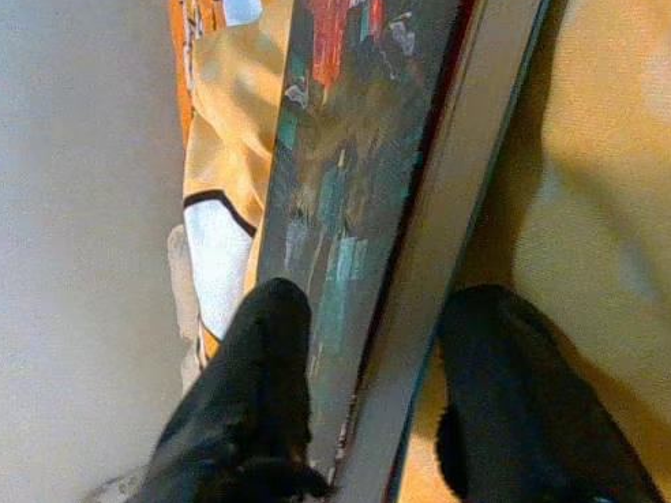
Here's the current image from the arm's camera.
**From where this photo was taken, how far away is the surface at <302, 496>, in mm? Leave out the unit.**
68

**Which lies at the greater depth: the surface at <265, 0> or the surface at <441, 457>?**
surface at <265, 0>

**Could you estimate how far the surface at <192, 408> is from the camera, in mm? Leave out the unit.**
71

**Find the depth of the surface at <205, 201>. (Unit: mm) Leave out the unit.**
314

